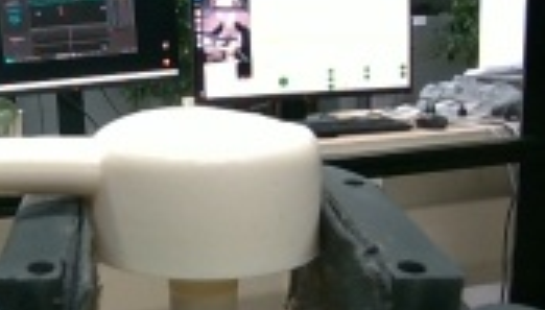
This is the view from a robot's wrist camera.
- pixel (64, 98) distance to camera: 6ft
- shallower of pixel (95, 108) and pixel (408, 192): pixel (408, 192)
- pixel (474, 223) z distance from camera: 6ft
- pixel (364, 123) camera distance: 6ft
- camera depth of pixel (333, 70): 6ft
